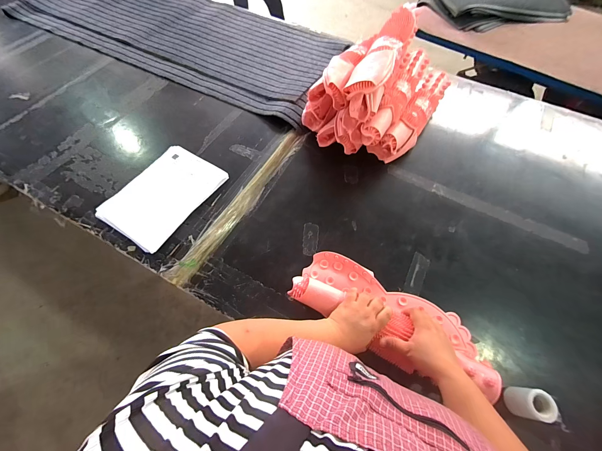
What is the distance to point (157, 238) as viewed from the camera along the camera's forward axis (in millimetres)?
678

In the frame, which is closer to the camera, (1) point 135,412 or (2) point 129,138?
(1) point 135,412

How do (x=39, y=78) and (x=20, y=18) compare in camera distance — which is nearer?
(x=39, y=78)

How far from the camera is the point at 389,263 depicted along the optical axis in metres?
0.69

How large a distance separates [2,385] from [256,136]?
1.82m

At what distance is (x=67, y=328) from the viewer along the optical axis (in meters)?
1.40

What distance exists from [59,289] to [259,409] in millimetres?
1844

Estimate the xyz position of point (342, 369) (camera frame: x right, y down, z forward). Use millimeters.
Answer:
(51, 177, 319)

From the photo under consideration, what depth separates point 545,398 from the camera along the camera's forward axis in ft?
1.58

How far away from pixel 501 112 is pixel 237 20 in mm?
1268

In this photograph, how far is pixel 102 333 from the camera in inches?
55.14

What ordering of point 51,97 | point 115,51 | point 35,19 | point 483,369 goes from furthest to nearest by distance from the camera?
point 35,19
point 115,51
point 51,97
point 483,369

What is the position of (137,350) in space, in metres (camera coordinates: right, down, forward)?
(-0.872, 0.667, 1.383)

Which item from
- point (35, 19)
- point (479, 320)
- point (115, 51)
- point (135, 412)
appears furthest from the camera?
point (35, 19)

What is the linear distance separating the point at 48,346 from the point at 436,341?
1852 millimetres

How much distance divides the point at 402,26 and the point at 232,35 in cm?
77.4

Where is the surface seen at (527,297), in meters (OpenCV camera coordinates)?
(0.543, 0.174, 0.628)

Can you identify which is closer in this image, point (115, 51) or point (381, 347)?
point (381, 347)

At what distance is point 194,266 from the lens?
2.163 feet

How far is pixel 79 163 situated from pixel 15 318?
4.243 ft

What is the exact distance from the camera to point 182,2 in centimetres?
130.3

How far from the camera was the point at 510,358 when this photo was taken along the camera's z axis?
0.58 metres

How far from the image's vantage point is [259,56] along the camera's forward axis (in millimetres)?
1098
